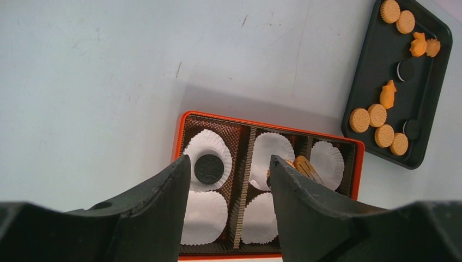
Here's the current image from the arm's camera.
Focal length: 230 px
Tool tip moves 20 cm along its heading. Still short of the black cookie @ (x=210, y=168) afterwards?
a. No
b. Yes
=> a
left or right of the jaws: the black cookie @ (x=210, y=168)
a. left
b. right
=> a
